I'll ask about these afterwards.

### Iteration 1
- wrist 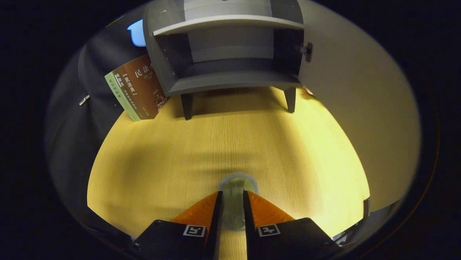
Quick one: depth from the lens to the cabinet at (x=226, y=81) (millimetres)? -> Roughly 332 millimeters from the viewpoint.

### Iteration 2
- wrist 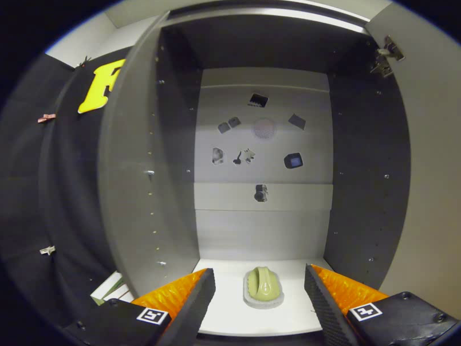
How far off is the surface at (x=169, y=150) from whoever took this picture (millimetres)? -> Looks like 325 millimeters.
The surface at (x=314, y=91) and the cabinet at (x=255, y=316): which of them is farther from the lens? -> Looks like the surface at (x=314, y=91).
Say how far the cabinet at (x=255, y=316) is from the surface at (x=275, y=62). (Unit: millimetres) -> Around 659 millimeters, point to point.
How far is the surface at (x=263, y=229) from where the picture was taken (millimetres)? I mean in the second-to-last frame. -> About 57 millimeters from the camera.
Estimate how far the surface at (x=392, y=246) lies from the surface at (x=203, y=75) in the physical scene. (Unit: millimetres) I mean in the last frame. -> Roughly 617 millimeters.
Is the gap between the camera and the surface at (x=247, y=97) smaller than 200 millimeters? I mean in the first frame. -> no
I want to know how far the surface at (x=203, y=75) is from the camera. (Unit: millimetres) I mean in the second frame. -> Roughly 474 millimeters from the viewpoint.
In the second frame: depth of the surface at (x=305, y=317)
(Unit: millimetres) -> The surface at (x=305, y=317) sits about 202 millimeters away.
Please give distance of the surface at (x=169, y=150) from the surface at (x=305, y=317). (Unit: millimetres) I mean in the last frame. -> Around 410 millimeters.
